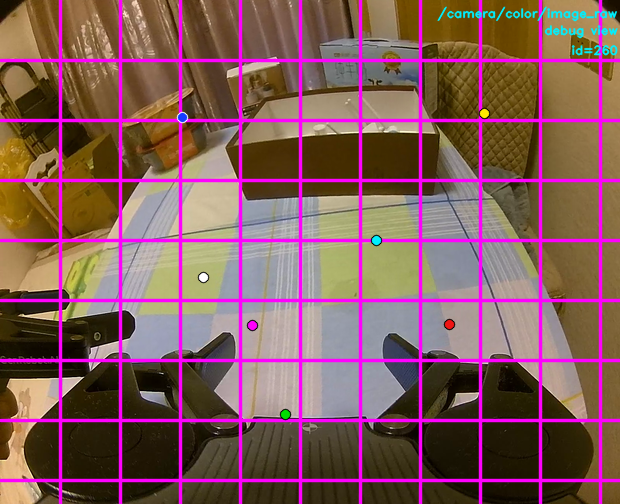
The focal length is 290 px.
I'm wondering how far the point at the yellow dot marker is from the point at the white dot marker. Approximately 85 cm
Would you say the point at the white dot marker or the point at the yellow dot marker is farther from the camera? The point at the yellow dot marker
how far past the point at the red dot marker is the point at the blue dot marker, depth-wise Approximately 29 cm
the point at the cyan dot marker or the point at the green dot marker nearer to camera The point at the green dot marker
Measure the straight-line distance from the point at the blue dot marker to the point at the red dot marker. Approximately 72 cm
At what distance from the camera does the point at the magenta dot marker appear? Approximately 36 cm
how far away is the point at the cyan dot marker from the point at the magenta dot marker Approximately 21 cm
